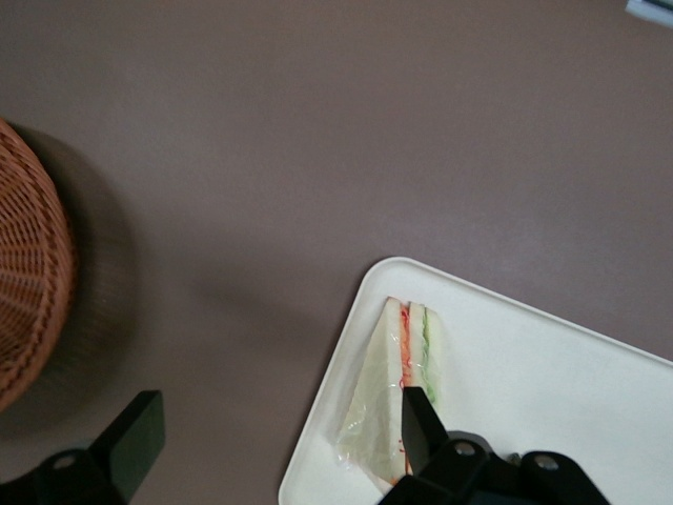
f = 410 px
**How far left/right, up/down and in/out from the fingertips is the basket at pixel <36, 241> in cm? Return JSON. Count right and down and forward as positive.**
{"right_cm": -26.0, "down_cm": -3.3, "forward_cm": 21.1}

